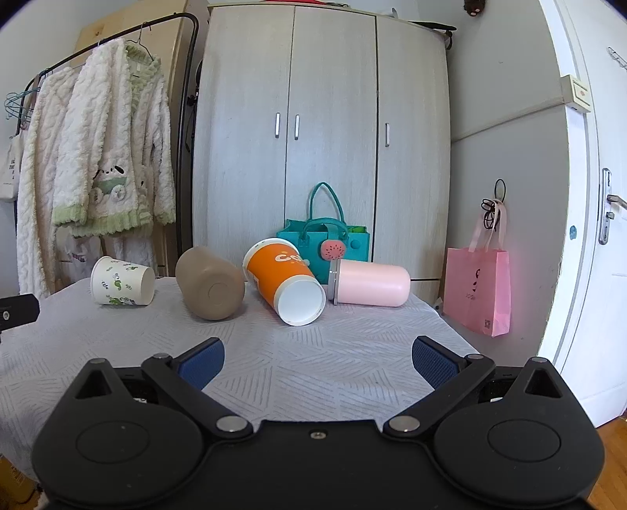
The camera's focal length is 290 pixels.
- How far does the wardrobe at (321, 137) lie from the point of view of this shot? [m] Answer in a sentence.
- The range from the camera to the wardrobe at (321, 137) is 1.005 meters.
- How far does the pink cup at (370, 283) lie from the point of view of this shot? [m] Answer in a sentence.
- The range from the camera to the pink cup at (370, 283) is 0.385 meters.
- How far does the teal bag at (313, 252) lie from the point of view of this shot? [m] Answer in a sentence.
- The range from the camera to the teal bag at (313, 252) is 0.902 meters.
- How far does the spot at pixel (404, 207) lie from the point of view of this shot? [m] Answer in a sentence.
- The range from the camera to the spot at pixel (404, 207) is 1.122 meters.
- How far does the pink bag at (478, 290) lie from the point of view of this shot? [m] Answer in a sentence.
- The range from the camera to the pink bag at (478, 290) is 0.833 meters.
- How far does the orange cup at (283, 280) lie from the point of view of this shot? [m] Answer in a sentence.
- The range from the camera to the orange cup at (283, 280) is 0.323 meters.
- Who's farther from the camera here, the brown cup at (209, 287) or the spot at pixel (259, 265)? Answer in a sentence.
- Comparing how far the brown cup at (209, 287) and the spot at pixel (259, 265) are from the camera, the farther is the spot at pixel (259, 265).
